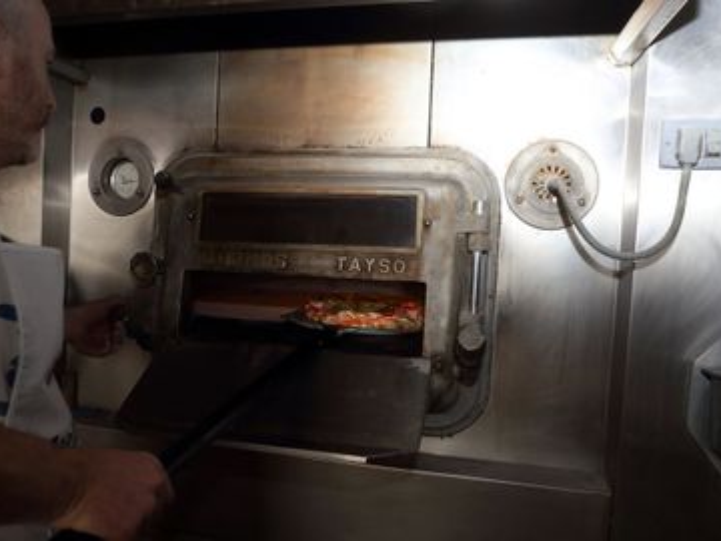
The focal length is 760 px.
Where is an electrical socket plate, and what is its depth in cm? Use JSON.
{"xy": [711, 149], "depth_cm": 135.9}
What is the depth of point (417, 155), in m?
1.619
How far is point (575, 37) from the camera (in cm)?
155.6
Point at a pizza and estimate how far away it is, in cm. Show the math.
Pixel: (367, 313)
Edges: (305, 309), (423, 317)
Apparent size = √((423 − 305)² + (317 − 309)²) = 118 px
Actual size ≈ 25.6 cm
Distance = focal length × actual size / apparent size = 760 × 25.6 / 118 = 164.9 cm
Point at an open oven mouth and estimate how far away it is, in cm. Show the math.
Pixel: (277, 305)
Edges: (183, 303), (423, 333)
Apparent size = √((423 − 183)² + (333 − 303)²) = 242 px
Actual size ≈ 54.5 cm
Distance = focal length × actual size / apparent size = 760 × 54.5 / 242 = 171.2 cm
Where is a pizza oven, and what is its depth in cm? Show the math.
Pixel: (307, 257)
Edges: (151, 317), (495, 273)
Apparent size = √((495 − 151)² + (317 − 273)²) = 347 px
Actual size ≈ 73.1 cm
Distance = focal length × actual size / apparent size = 760 × 73.1 / 347 = 160.1 cm
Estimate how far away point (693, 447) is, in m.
1.384
